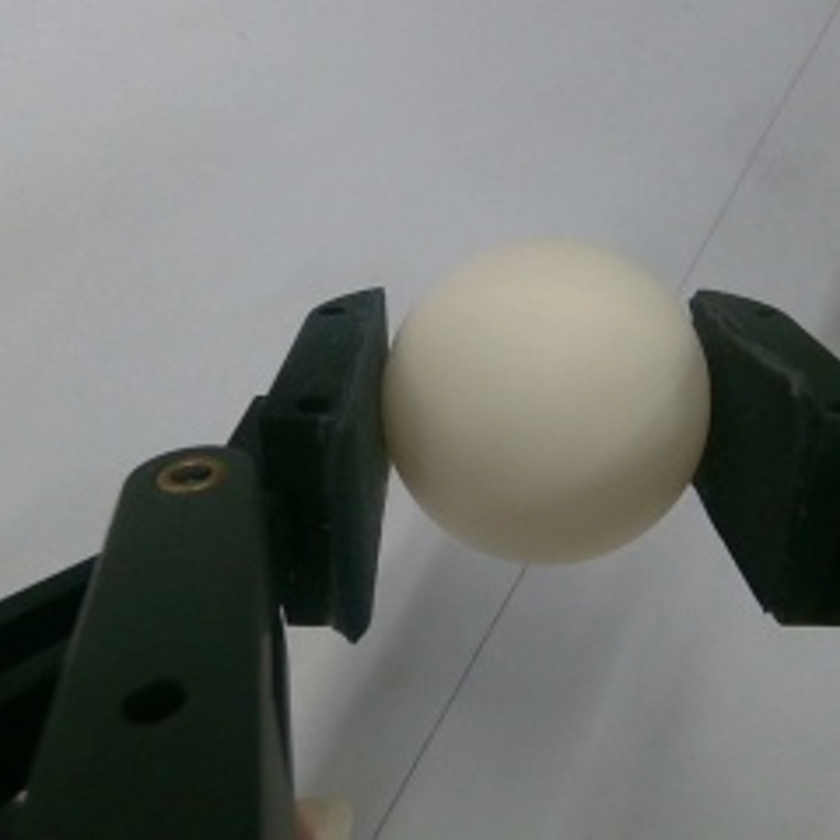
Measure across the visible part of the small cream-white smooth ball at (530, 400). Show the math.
Physical span ≈ 4.2 cm
Edge pixels: (386, 400), (708, 400)
Apparent span = 708 − 386 = 322 px
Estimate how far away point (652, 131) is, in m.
0.224
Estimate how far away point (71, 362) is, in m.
0.155
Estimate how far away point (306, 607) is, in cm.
8.6
